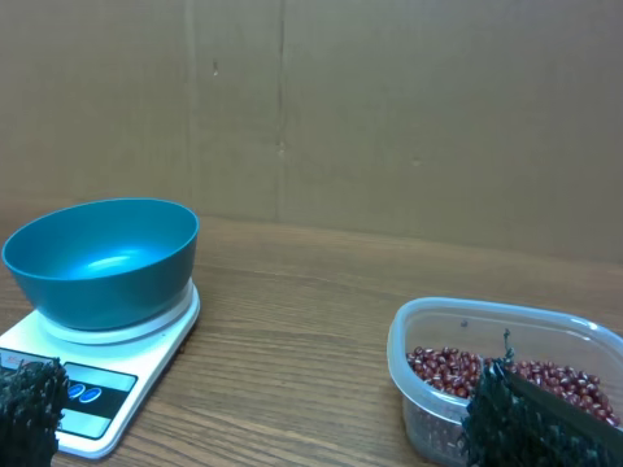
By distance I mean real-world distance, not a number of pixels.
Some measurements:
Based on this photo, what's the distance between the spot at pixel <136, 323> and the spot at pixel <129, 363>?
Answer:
34 mm
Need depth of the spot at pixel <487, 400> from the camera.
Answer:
94 mm
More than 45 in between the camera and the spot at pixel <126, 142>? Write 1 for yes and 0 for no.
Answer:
0
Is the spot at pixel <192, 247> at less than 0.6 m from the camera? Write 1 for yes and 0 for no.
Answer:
1
